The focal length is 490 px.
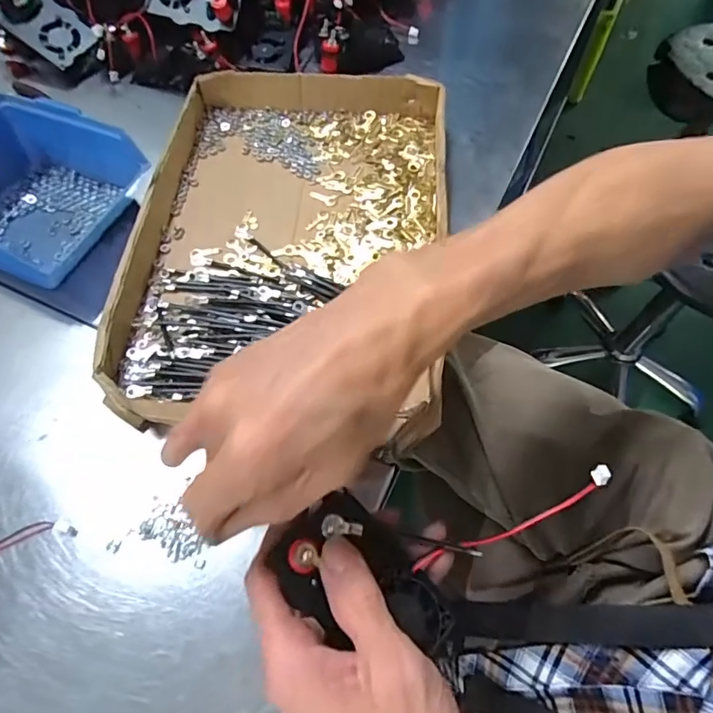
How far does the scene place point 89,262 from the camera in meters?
0.39

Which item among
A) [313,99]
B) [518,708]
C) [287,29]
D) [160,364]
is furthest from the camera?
[287,29]

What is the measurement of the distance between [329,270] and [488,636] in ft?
1.03

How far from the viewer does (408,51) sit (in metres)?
0.52

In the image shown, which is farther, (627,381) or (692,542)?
(627,381)

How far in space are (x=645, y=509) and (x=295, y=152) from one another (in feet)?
1.34

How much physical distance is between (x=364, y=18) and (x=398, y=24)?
0.04 metres

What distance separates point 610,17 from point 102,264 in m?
1.69

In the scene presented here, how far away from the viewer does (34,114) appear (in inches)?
15.16

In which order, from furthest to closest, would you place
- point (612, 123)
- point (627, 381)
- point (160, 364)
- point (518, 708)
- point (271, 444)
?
point (612, 123), point (627, 381), point (518, 708), point (160, 364), point (271, 444)

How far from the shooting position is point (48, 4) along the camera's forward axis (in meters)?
0.49

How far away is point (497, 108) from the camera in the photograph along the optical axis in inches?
18.56

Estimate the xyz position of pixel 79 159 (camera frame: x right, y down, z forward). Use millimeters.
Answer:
(-231, -164, 413)

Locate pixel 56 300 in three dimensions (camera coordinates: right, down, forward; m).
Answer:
(-0.225, -0.042, 0.371)

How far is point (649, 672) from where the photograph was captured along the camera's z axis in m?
0.33

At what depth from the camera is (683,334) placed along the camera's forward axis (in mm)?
1059

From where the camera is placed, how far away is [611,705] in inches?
13.23

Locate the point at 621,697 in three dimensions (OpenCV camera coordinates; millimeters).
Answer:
(179, 231, 334)

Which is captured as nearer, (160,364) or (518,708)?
(160,364)

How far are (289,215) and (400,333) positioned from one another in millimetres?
232

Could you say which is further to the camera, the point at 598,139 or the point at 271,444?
the point at 598,139

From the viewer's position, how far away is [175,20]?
0.48 metres

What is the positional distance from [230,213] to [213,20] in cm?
22.4
